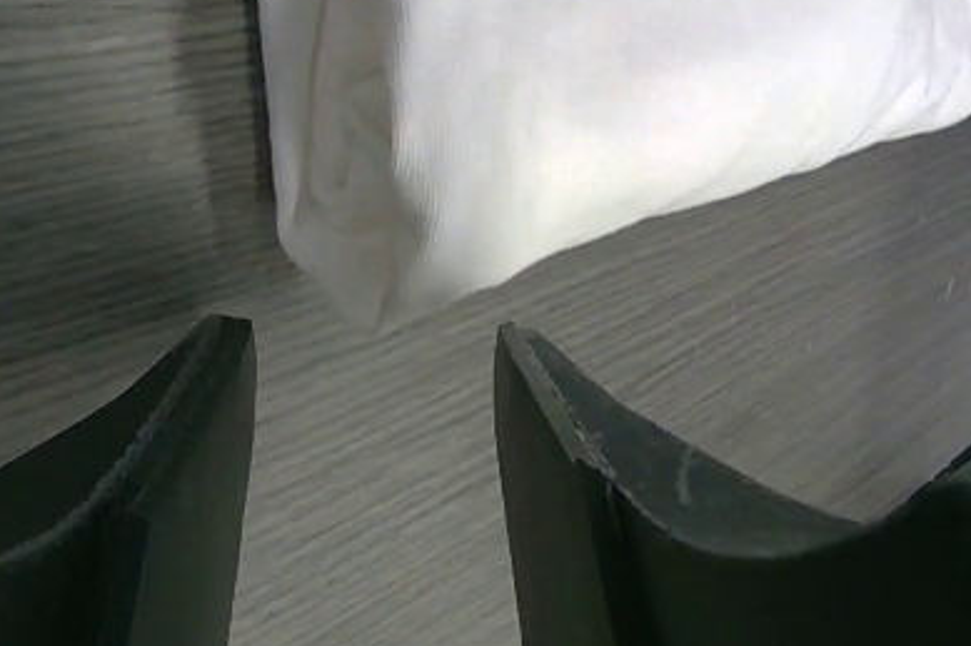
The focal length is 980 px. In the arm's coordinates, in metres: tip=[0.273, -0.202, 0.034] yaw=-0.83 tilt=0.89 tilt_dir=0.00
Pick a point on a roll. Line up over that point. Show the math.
Roll: at (667, 48)
Going straight down, the gripper lands at: (352, 338)
Offset right in the image ≈ 0.045 m
Offset up in the image ≈ 0.044 m
Image right, in the arm's axes = (cos(yaw), sin(yaw)) = (cos(-0.83), sin(-0.83)) = (0.675, -0.738)
Image up, in the arm's axes = (-sin(yaw), cos(yaw)) = (0.738, 0.675)
Move = offset right · image right + offset up · image up = 0.045 · (0.675, -0.738) + 0.044 · (0.738, 0.675) = (0.063, -0.004) m
New position = tip + move = (0.273, -0.202) + (0.063, -0.004) = (0.336, -0.206) m
Length of the move = √(0.063² + (-0.004)²) = 0.063 m
Lined up before the move (within 0.02 m)? 0.063 ≥ 0.02, so no
